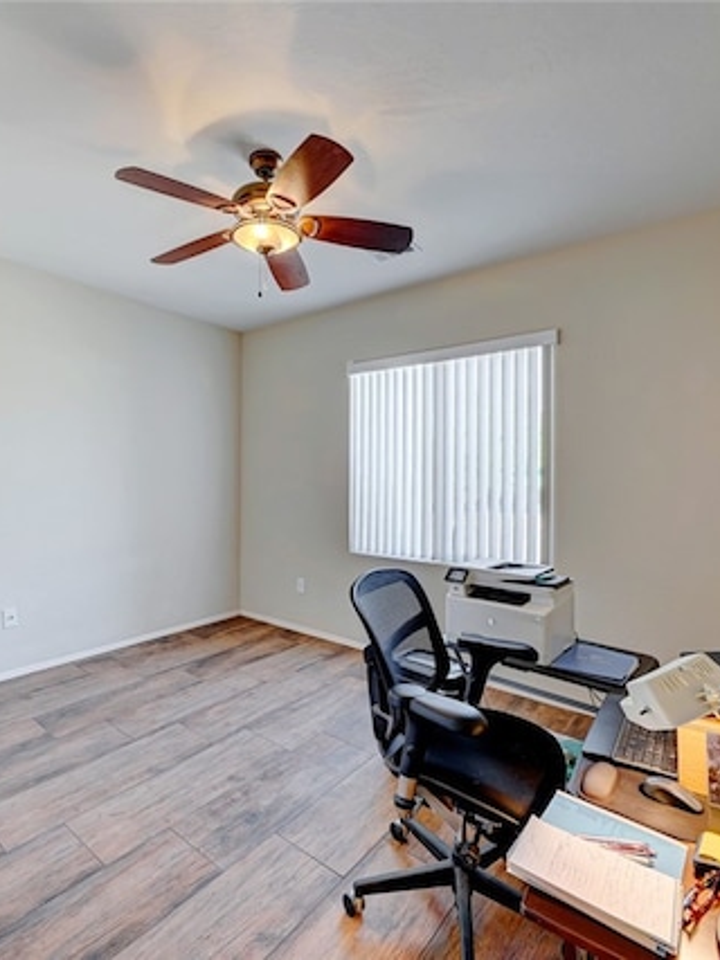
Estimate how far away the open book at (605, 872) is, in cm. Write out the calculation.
Opposite edges: (509, 848), (680, 942)
Physical span ~ 31.7 cm
Span in the image = sqrt((680 - 509)**2 + (942 - 848)**2) = 195 px
Focal length ~ 510 px
Depth = focal length * physical span / span in the image = 510 * 31.7 / 195 = 82.9 cm
